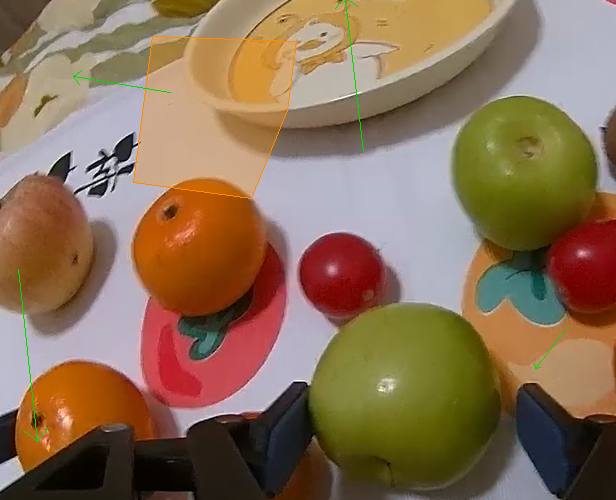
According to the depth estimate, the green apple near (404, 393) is 114 mm from the camera.
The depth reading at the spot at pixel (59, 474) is 77 mm.
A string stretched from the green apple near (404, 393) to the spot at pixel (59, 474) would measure 75 mm.
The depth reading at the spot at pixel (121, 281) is 262 mm.
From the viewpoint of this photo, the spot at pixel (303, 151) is 259 mm away.
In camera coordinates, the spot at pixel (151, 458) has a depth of 91 mm.
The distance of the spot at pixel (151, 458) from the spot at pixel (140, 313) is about 161 mm.
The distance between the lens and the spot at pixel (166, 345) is 226 mm.
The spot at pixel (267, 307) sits 216 mm from the camera.
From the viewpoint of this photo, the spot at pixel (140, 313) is 244 mm away.
